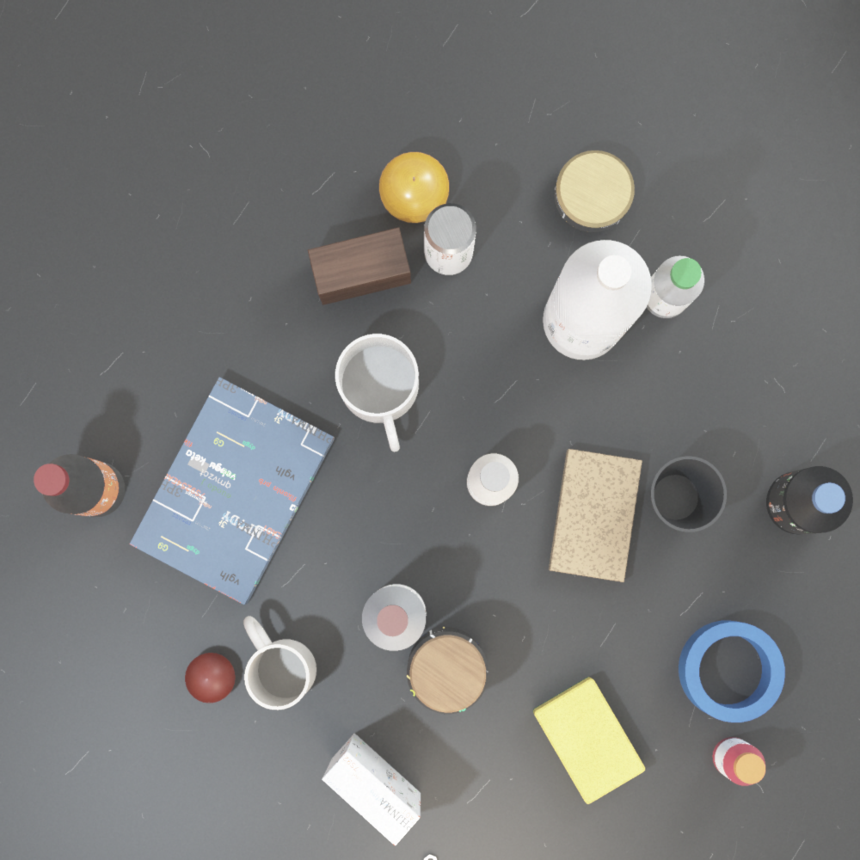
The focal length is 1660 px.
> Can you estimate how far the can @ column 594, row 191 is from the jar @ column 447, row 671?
54 centimetres
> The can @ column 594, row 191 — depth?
180 centimetres
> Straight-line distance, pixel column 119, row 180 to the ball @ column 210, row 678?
56 centimetres
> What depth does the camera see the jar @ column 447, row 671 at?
167 centimetres
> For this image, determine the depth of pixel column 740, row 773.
169 centimetres
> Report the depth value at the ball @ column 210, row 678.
175 centimetres
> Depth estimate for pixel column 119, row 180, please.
184 centimetres
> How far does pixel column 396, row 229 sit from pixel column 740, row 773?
67 centimetres
